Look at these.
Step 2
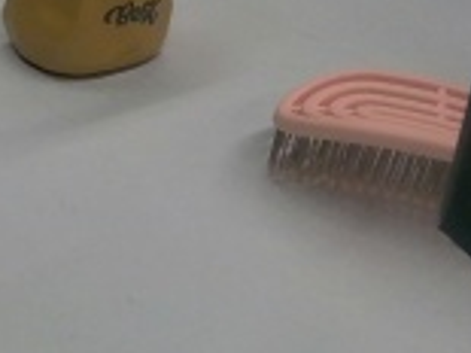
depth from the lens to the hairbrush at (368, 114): 26.5 cm
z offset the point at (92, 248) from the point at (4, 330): 3.6 cm
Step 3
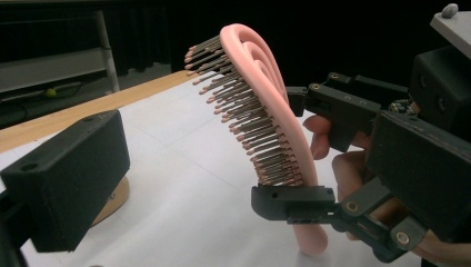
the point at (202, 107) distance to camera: 47.9 cm
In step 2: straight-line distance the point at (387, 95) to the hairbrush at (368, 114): 1.5 cm
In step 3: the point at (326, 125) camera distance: 17.7 cm
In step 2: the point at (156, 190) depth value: 24.9 cm
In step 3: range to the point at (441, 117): 11.9 cm
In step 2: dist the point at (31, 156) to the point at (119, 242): 5.7 cm
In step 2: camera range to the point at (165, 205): 24.3 cm
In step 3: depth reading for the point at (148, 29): 217.3 cm
